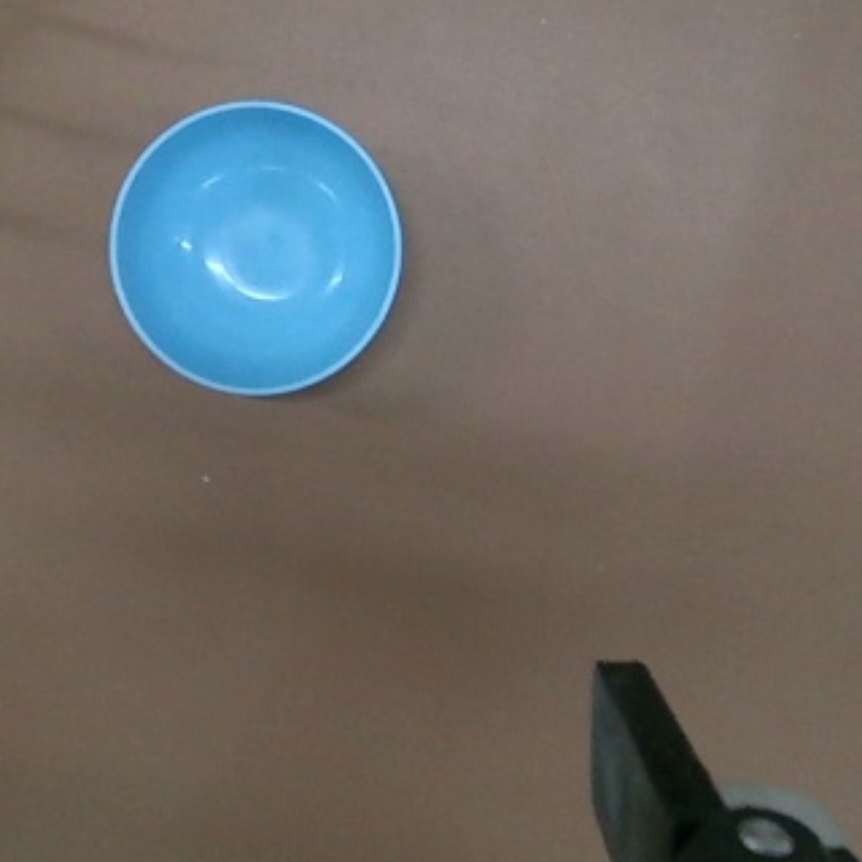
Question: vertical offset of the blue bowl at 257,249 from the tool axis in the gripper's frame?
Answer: up by 0.051 m

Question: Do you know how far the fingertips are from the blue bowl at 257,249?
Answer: 0.367 m

